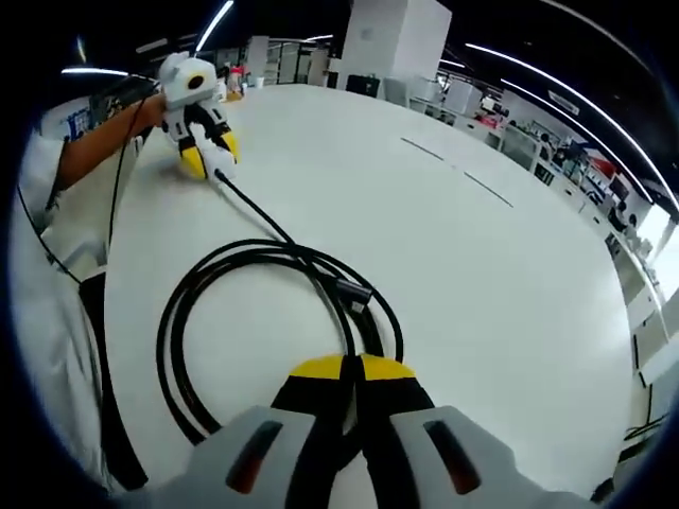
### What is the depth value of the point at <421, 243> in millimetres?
216 millimetres

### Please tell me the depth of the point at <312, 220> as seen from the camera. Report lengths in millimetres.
213 millimetres

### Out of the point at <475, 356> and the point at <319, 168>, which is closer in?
The point at <475, 356>

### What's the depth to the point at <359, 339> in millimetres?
142 millimetres

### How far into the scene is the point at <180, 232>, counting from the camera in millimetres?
174 millimetres

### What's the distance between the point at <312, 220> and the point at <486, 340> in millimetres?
192 millimetres

